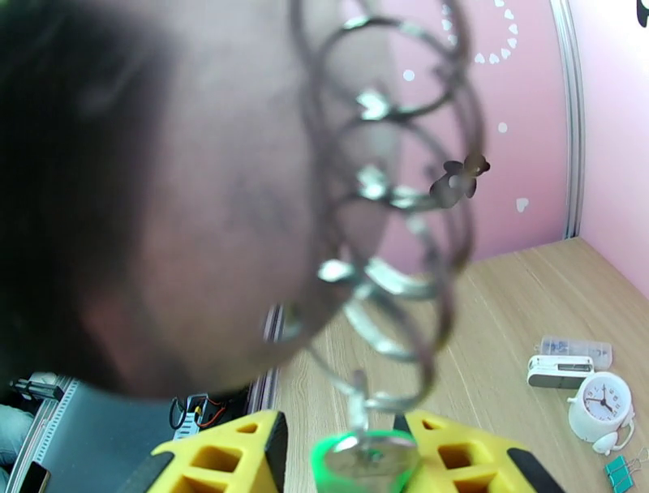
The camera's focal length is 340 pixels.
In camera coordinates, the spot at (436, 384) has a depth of 43.2 centimeters.
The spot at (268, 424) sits 7.8 centimeters from the camera.
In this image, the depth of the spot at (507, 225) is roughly 70.6 centimeters.
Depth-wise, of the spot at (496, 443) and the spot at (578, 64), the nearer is the spot at (496, 443).
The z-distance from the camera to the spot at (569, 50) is 49.8 centimeters.
